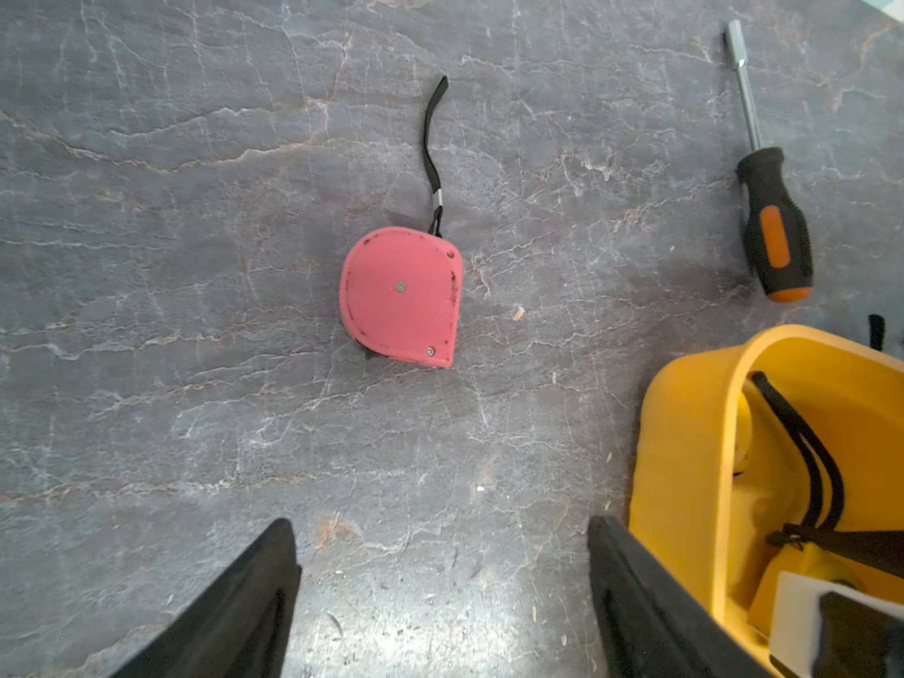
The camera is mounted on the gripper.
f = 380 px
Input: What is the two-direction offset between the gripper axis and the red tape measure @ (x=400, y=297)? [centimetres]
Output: 1.7 left, 2.1 up
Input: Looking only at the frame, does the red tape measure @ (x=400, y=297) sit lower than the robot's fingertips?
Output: No
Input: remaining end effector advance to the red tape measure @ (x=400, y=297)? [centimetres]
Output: 10.0
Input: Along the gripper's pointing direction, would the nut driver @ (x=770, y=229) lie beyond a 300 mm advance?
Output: No
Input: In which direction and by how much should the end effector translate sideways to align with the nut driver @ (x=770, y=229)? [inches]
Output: 8.4 right
